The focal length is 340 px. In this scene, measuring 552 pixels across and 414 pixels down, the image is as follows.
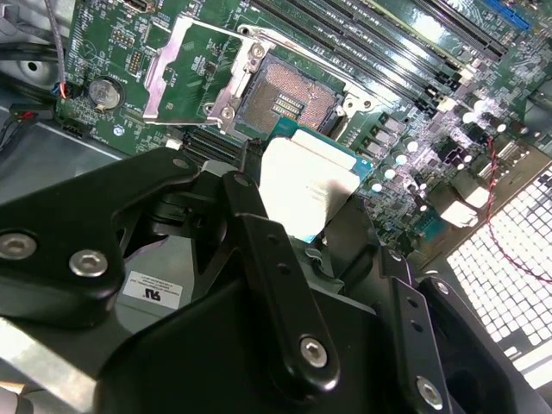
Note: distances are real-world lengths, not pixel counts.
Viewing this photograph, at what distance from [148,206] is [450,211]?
0.23m

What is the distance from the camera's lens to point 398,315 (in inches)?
3.46

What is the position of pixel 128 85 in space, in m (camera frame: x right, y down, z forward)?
(-0.100, -0.080, 0.230)

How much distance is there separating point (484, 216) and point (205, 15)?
0.24m

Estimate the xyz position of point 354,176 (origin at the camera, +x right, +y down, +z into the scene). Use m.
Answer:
(0.034, -0.012, 0.147)

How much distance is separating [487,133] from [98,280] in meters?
0.27

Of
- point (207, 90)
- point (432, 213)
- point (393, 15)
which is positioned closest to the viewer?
point (393, 15)

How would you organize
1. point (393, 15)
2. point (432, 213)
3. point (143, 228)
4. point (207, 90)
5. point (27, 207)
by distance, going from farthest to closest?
point (432, 213)
point (207, 90)
point (393, 15)
point (143, 228)
point (27, 207)

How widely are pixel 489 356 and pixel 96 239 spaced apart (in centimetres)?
10.2

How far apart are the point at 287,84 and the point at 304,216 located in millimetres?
107

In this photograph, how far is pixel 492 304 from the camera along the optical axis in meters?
0.22

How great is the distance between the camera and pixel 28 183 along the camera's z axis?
19.8 centimetres

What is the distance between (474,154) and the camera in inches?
10.08

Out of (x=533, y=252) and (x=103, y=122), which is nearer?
(x=533, y=252)

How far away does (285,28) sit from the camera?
0.680 ft

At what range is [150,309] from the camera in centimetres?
17.8

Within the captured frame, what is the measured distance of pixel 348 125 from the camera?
0.805ft

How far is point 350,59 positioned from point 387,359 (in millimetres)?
191

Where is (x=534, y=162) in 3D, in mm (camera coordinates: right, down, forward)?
(178, -29, 232)

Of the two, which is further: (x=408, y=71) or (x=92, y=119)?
(x=92, y=119)

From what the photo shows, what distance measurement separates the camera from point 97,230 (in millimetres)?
71

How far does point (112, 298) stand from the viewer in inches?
2.50
